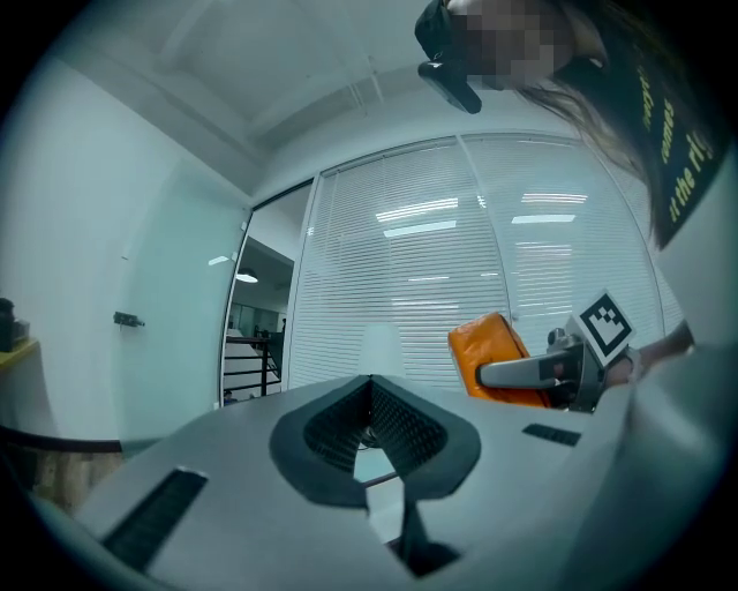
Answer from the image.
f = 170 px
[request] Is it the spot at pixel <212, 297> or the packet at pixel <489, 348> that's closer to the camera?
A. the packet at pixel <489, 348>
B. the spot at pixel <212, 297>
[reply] A
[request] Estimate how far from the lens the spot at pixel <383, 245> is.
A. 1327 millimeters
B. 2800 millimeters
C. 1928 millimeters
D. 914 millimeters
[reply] D
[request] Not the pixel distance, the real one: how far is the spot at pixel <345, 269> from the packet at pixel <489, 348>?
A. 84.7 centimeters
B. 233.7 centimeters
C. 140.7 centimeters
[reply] A
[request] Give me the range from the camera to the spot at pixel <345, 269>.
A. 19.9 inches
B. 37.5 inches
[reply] B
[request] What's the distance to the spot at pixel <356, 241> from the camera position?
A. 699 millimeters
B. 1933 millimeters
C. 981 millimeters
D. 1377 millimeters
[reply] C
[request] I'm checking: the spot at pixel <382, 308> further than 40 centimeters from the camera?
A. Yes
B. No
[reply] A
